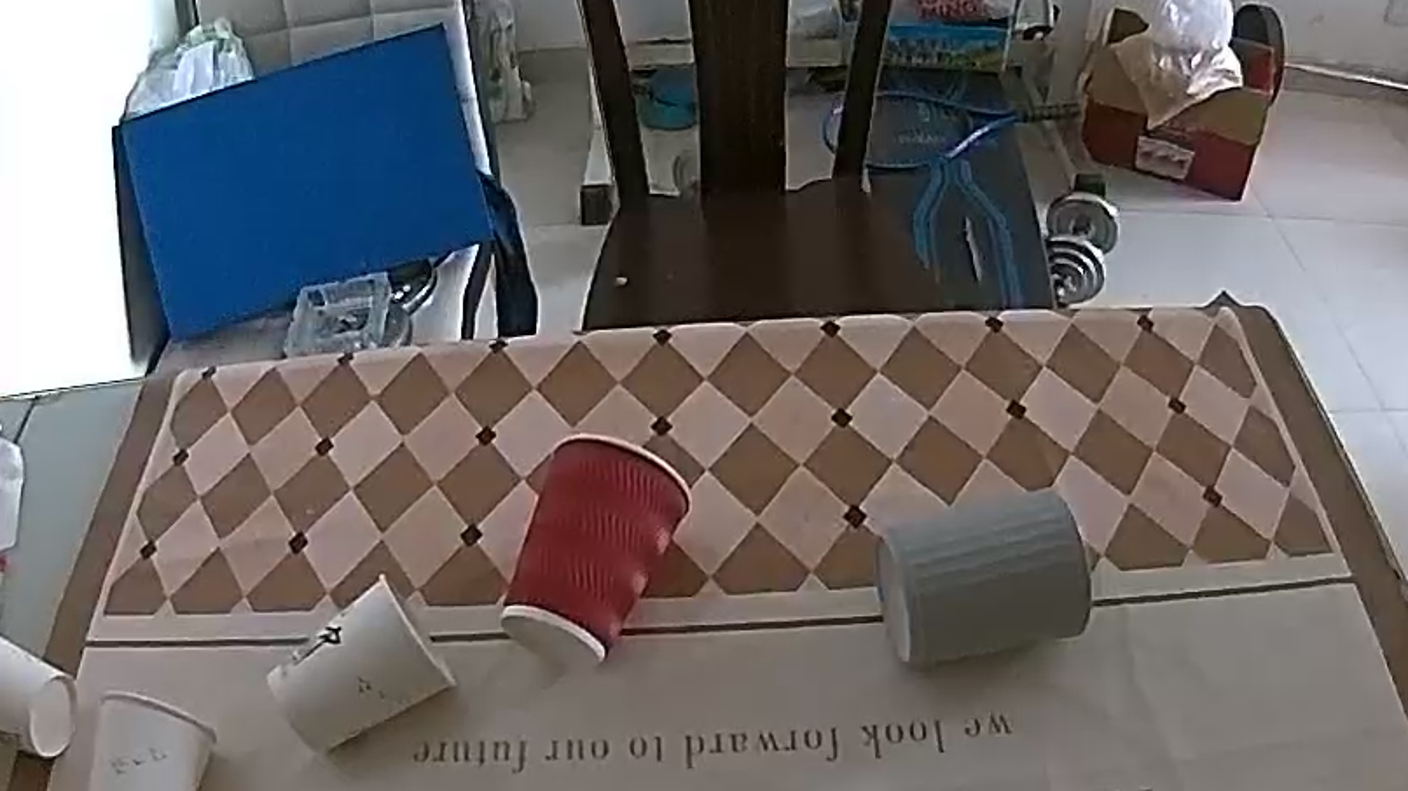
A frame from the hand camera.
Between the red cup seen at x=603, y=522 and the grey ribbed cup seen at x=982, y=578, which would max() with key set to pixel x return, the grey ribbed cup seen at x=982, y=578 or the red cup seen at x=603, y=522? The grey ribbed cup.
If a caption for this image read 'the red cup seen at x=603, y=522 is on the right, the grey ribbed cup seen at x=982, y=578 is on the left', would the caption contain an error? Yes.
